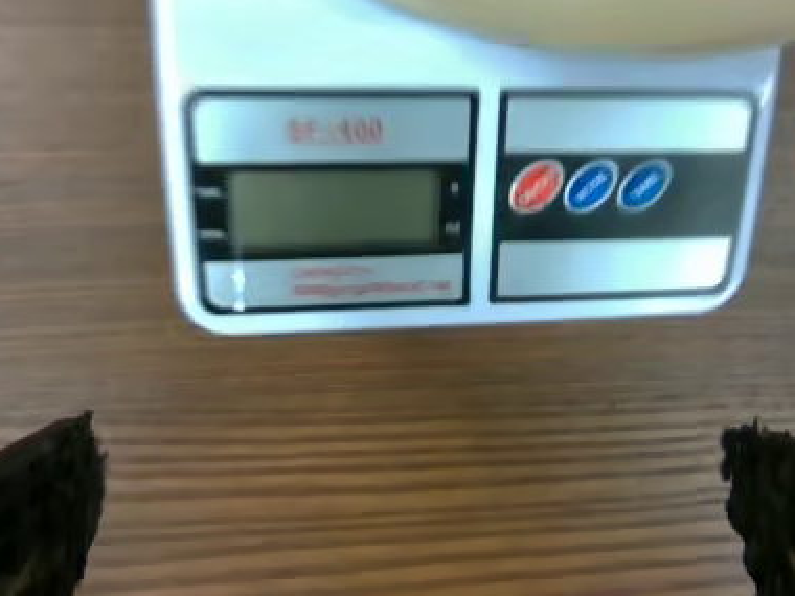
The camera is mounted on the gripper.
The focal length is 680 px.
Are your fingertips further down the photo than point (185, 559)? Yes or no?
No.
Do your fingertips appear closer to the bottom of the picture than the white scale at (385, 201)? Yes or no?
Yes.
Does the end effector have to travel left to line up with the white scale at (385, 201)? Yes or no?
Yes.
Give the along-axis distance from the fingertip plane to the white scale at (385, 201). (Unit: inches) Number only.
3.2
